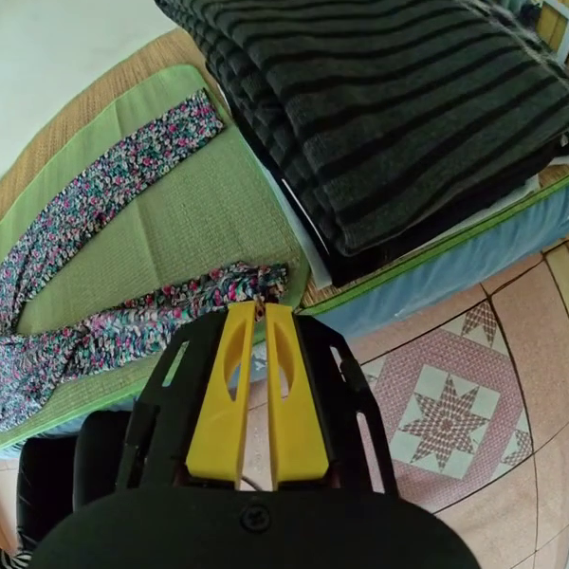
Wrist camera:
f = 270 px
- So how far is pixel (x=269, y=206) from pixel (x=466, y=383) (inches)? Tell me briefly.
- approx 31 inches
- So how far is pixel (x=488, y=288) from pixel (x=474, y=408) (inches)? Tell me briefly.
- approx 15 inches
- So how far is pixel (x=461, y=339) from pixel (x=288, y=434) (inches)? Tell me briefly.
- approx 34 inches
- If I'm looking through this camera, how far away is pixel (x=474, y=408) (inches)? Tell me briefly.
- That's 26 inches.
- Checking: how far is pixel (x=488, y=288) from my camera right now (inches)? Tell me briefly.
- Depth: 29 inches.
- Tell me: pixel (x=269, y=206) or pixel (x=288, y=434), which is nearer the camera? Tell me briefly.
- The nearer one is pixel (x=288, y=434).
